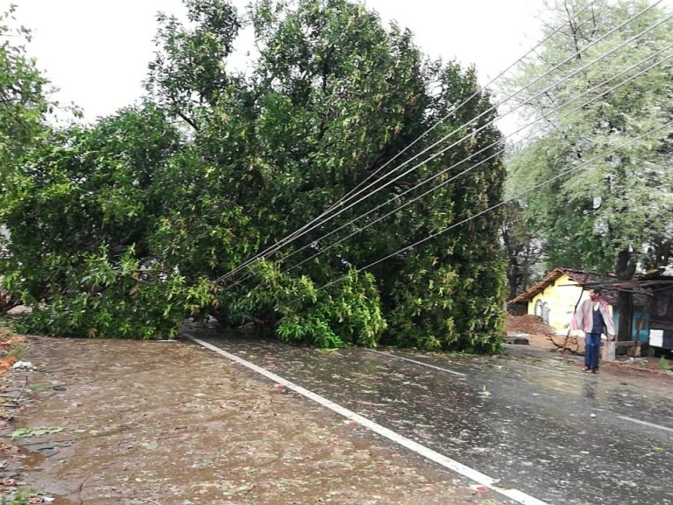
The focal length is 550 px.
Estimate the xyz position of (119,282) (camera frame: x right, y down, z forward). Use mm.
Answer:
(-4750, 660, 11791)

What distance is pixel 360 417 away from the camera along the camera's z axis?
223 inches

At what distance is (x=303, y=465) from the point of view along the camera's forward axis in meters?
4.12

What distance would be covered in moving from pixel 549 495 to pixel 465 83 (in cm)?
1193

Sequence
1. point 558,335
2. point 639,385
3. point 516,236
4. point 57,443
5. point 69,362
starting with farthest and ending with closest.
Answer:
point 516,236, point 558,335, point 639,385, point 69,362, point 57,443

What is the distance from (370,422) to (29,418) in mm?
3258

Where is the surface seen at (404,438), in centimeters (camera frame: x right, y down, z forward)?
(61, 169, 498)

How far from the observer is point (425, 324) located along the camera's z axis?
1364cm

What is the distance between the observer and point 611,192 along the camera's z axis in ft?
46.4

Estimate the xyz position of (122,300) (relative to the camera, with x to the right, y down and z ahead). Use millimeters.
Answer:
(-4686, 1042, 11777)

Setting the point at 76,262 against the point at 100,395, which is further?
the point at 76,262

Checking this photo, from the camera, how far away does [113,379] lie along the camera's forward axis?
7095 millimetres

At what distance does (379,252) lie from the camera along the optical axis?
13.7m

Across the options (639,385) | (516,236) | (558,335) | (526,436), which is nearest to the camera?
(526,436)

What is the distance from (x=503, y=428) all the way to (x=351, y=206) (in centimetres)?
727

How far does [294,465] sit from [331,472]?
11.8 inches

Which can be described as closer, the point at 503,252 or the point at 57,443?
the point at 57,443

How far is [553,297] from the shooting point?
29.5 m

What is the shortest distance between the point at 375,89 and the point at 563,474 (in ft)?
32.5

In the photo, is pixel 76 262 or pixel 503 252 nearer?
pixel 76 262

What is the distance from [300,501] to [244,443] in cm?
126

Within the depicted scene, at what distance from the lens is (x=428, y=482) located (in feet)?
12.7

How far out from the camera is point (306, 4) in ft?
44.3
